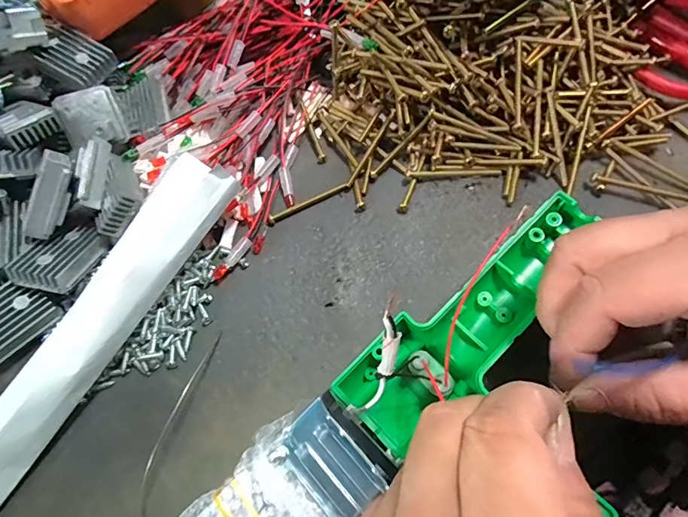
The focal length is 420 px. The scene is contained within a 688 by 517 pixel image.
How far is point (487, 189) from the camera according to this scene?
9.88 inches

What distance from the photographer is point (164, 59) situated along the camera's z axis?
0.30m

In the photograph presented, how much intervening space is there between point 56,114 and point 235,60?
11.9 centimetres

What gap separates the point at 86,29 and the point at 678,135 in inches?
15.02

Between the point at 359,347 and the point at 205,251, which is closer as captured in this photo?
the point at 359,347

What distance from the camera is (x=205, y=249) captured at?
0.838 feet

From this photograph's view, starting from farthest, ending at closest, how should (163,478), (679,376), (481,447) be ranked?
(163,478) > (679,376) > (481,447)

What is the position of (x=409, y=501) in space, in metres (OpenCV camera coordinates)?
(0.018, 0.067, 0.116)

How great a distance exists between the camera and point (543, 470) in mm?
106

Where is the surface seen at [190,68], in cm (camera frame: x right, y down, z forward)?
(-10.8, -13.3, 29.3)

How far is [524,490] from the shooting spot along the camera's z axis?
103 millimetres

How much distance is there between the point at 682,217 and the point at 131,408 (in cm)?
26.2

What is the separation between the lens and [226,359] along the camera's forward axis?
0.23 meters

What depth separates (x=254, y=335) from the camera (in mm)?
236

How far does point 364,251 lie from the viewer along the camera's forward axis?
24.8cm

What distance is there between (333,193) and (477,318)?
0.374 feet

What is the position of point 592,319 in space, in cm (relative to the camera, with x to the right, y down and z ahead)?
(8.4, 2.1, 14.2)

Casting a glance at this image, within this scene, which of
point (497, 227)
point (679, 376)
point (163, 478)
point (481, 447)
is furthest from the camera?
point (497, 227)

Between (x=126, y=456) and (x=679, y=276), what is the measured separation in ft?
0.84

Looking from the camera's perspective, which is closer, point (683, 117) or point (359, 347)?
point (359, 347)

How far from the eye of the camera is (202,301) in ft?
0.79

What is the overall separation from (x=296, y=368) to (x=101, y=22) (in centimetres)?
25.4

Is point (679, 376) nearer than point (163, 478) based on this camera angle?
Yes
